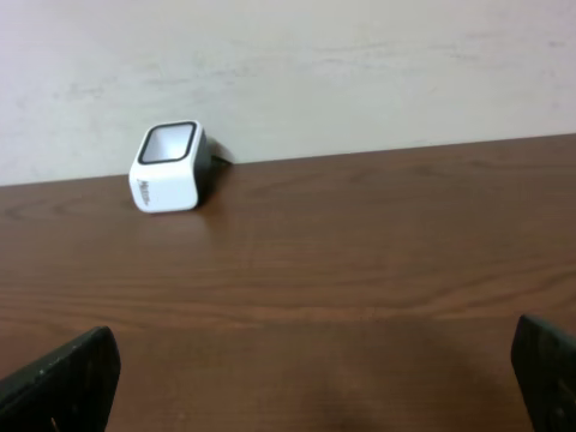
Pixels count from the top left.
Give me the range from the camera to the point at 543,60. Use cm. I'd say 47.8 cm.
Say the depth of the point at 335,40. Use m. Somewhere near 0.502 m.
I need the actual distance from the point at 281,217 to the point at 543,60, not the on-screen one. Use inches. Roughly 15.4 in in a straight line.
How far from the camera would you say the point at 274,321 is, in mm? Its depth is about 329 mm.
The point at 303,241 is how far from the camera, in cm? It's 41.7 cm away.
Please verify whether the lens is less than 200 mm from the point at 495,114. no
